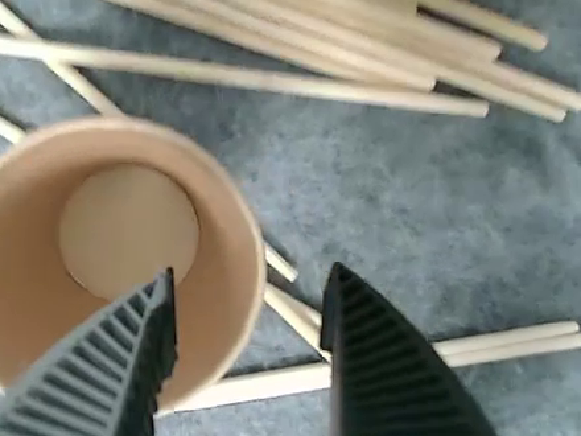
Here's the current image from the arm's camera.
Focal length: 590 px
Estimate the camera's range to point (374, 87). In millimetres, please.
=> I'd say 212 millimetres.
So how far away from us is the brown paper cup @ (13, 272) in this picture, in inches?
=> Roughly 6.8 inches from the viewpoint.
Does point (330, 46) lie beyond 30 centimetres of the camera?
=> no
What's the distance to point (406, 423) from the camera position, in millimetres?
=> 89 millimetres from the camera.
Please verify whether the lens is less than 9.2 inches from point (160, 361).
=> yes
